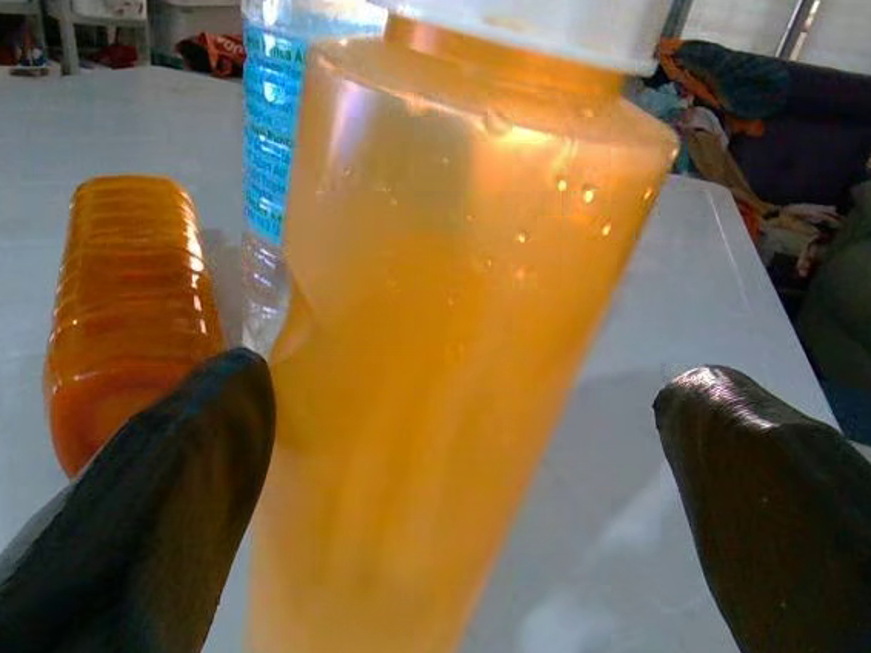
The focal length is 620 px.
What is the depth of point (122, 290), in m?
0.215
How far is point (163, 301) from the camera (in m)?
0.213
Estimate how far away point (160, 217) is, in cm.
26.9
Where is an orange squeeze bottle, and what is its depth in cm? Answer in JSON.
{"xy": [134, 324], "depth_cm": 19.9}
